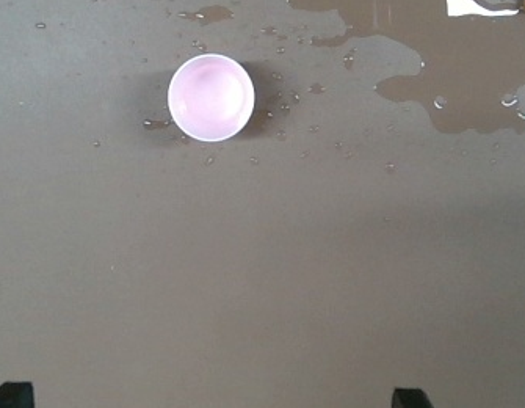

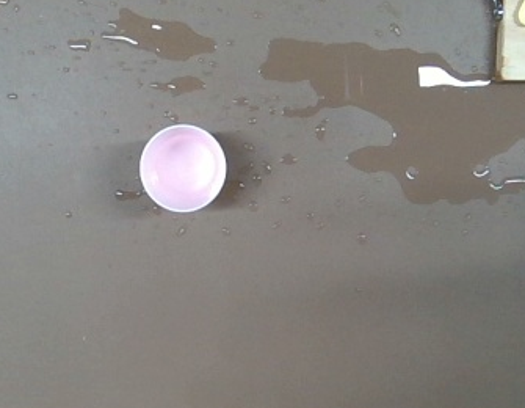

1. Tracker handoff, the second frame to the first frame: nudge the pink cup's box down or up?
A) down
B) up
B
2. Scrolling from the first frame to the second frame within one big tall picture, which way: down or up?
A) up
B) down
A
